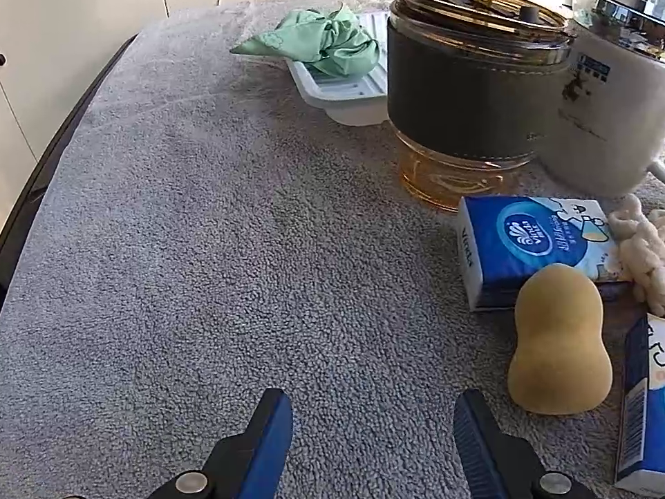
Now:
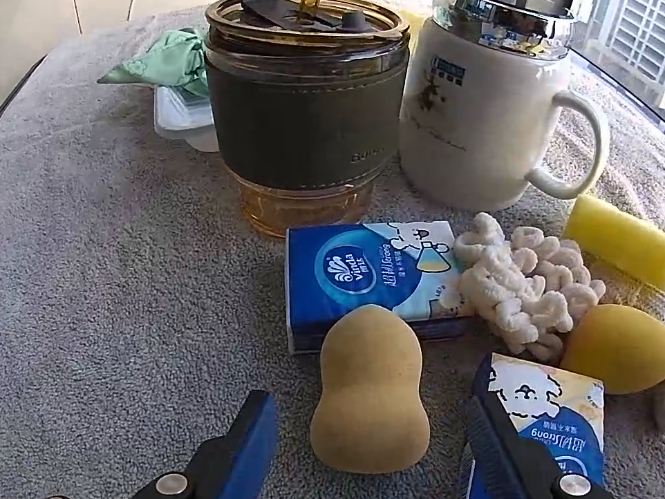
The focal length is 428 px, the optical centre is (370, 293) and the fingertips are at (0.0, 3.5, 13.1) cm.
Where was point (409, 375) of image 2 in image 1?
[596, 326]
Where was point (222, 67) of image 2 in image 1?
[417, 38]
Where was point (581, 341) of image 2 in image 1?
out of view
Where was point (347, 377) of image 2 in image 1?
[546, 326]
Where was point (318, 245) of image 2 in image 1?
[496, 211]
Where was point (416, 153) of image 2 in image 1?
[558, 140]
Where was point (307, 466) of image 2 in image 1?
[495, 413]
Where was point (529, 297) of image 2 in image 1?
out of view
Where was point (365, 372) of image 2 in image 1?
[561, 322]
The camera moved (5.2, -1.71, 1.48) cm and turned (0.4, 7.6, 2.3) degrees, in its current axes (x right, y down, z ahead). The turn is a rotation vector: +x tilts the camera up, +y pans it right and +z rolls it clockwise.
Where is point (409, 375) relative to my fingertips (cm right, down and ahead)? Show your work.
In image 1: (596, 326)
Lens distortion: too large to triangulate
Depth ≈ 13.7 cm
Right of the camera = (x - centre x) · depth / focal length = (409 - 370) · 13.7 / 428 = 1.2 cm
Down from the camera = (y - centre y) · depth / focal length = (375 - 293) · 13.7 / 428 = 2.6 cm
From the fingertips = (right, down, depth) - fingertips = (1.2, 2.6, 13.7) - (0.0, 3.5, 13.1) = (1.2, -0.9, 0.6) cm
Would the fingertips close on that exact spot? maybe
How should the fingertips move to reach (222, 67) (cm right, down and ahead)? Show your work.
In image 1: (417, 38)
Lens distortion: too large to triangulate
Depth ≈ 13.9 cm
Right of the camera ≈ -5.6 cm
Down from the camera ≈ -8.6 cm
From the fingertips = (right, down, depth) - fingertips = (-5.6, -8.6, 13.9) - (0.0, 3.5, 13.1) = (-5.6, -12.1, 0.8) cm
Would the fingertips close on that exact spot? no
